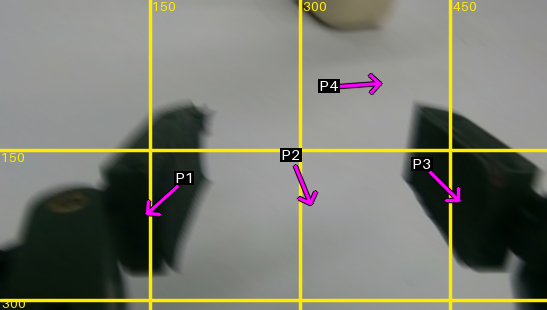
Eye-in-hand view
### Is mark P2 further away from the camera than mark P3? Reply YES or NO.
YES

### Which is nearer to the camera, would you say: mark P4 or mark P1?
mark P1

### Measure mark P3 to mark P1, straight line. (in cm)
about 7.3 centimeters

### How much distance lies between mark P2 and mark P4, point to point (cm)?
about 13.8 centimeters

